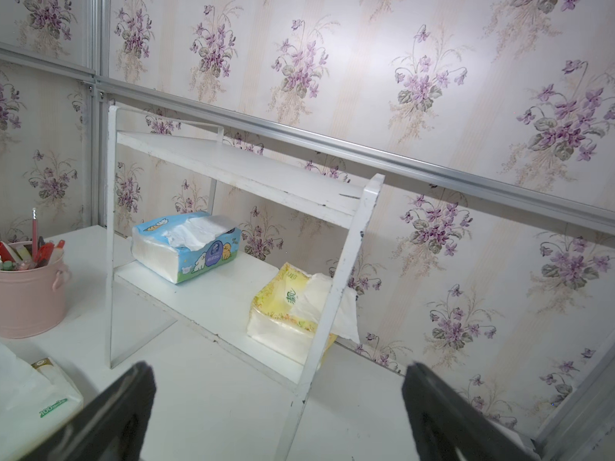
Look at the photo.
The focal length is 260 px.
Prompt: Is the blue-and-white tissue pack at x=183, y=245 located at the right of the gripper, in this picture?
Response: nope

Prompt: How far must the jaws travel forward to reach the level of the blue-and-white tissue pack at x=183, y=245?
Response: about 9.3 inches

